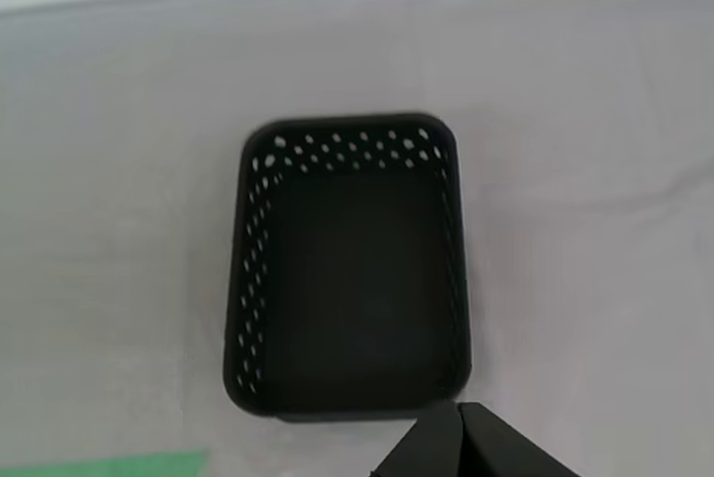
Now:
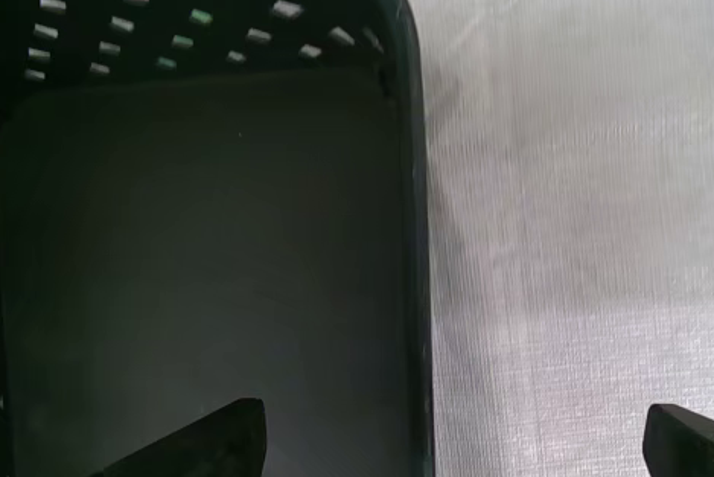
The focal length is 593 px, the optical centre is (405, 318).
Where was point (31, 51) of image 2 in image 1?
[311, 156]
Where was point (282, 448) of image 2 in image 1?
[391, 306]
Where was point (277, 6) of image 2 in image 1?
[404, 142]
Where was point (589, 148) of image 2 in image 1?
[509, 197]
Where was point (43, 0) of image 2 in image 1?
[334, 136]
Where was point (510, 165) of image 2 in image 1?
[480, 203]
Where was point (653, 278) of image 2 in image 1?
[536, 239]
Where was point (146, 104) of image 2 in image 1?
[341, 182]
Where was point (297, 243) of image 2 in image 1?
[399, 229]
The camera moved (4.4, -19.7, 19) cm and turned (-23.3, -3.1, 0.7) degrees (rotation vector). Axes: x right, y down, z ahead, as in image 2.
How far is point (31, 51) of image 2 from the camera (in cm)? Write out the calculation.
Same point in image 1: (311, 156)
Lens distortion: small
With the camera's turn undone = (311, 156) rotated by (23.3, 3.1, -0.7) degrees = (322, -151)
Parallax in x = 322 - 31 = 291 px
Pixels from centre = 322 - 405 = -83 px
Depth = (focal length * move right - pixels from centre * move ahead) / parallax = (593 * 4.4 - (-83) * 19) / 291 = (2609.2 - (-1577)) / 291 = 4186.2 / 291 = 14.4 cm
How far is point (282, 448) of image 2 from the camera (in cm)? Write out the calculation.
Same point in image 1: (391, 306)
Lens distortion: small
With the camera's turn undone = (391, 306) rotated by (23.3, 3.1, -0.7) degrees = (422, 48)
Parallax in y = 48 - 448 = -400 px
Pixels from centre = 48 - 318 = -270 px
Depth = (focal length * move down - pixels from centre * move ahead) / parallax = (593 * (-19.7) - (-270) * 19) / (-400) = (-11682.1 - (-5130)) / (-400) = -6552.1 / (-400) = 16.4 cm
